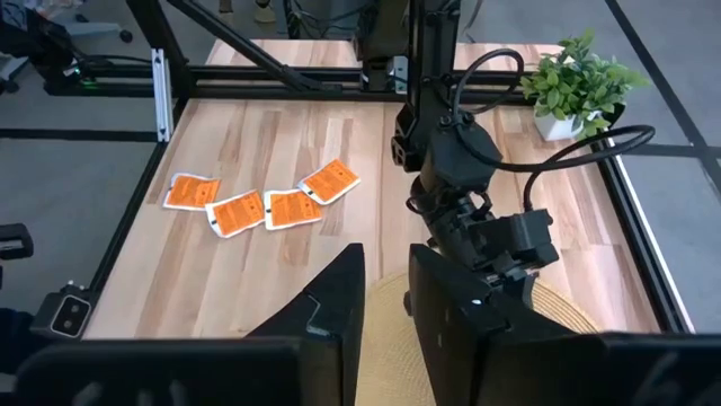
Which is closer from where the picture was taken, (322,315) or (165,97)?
(322,315)

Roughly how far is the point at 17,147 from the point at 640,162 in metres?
2.980

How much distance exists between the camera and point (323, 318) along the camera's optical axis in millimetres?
63

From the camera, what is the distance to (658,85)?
6.424ft

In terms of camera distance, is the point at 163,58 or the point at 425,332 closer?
the point at 425,332

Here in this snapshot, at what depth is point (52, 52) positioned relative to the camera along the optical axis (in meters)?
0.650

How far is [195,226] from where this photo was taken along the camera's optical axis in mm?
544

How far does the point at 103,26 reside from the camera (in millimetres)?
2223

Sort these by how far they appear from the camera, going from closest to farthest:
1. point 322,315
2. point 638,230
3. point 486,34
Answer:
point 322,315 → point 638,230 → point 486,34

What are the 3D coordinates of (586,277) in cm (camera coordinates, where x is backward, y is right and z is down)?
(-48.6, 30.7, 10.4)

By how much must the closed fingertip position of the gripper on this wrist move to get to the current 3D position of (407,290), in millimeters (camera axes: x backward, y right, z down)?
(-373, 55, 101)

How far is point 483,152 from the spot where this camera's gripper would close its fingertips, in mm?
244

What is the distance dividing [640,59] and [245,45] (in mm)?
2407

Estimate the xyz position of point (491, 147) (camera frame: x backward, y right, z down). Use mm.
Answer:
(-327, 120, -47)

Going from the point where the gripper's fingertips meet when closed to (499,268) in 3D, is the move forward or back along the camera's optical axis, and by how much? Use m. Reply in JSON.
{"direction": "forward", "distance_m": 0.235}

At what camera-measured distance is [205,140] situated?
0.638 metres

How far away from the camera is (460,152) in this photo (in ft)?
1.070

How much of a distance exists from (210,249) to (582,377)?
541 millimetres

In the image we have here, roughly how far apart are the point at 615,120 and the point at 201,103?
76.2 centimetres

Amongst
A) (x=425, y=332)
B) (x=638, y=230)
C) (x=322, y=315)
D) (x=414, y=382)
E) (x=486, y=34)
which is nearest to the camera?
(x=322, y=315)

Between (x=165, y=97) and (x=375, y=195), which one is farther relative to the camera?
(x=165, y=97)

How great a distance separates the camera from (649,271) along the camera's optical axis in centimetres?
47.4

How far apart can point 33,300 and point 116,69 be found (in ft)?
3.732

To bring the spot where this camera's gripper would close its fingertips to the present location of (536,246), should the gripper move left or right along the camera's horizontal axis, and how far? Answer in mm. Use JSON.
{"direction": "right", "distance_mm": 151}

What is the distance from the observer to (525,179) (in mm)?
576

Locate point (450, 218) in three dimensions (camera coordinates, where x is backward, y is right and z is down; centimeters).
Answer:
(-36.8, 9.3, 1.8)

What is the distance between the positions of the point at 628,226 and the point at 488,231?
31.2 cm
